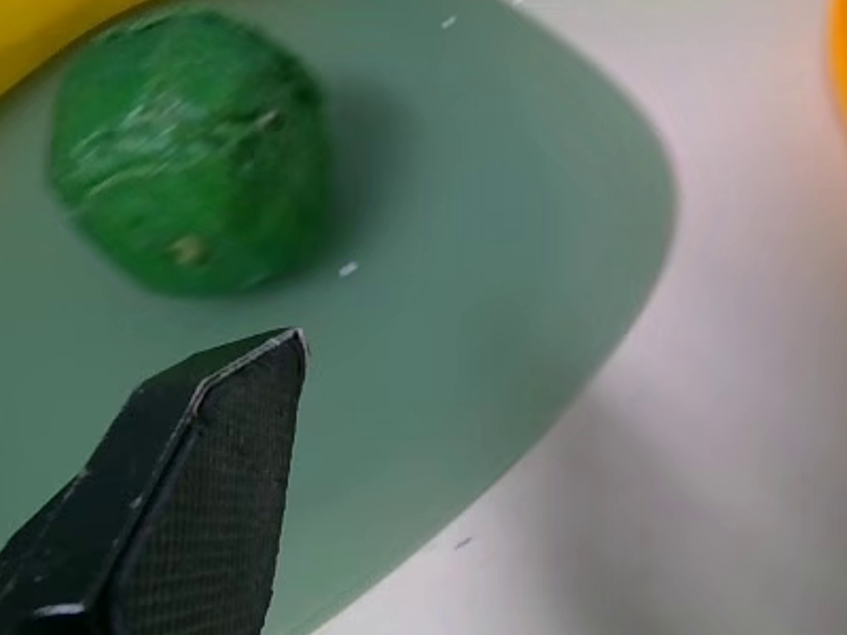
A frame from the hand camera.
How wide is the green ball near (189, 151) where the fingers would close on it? ~0.055 meters.
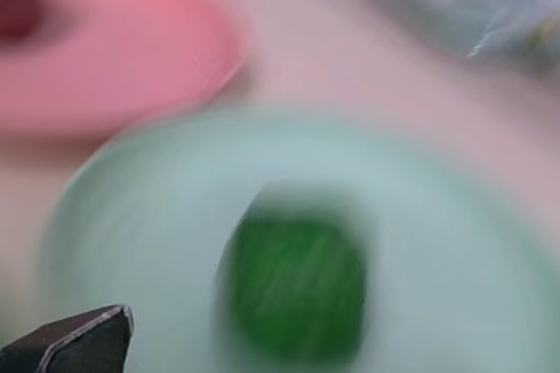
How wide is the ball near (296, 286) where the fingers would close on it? ~0.046 meters.
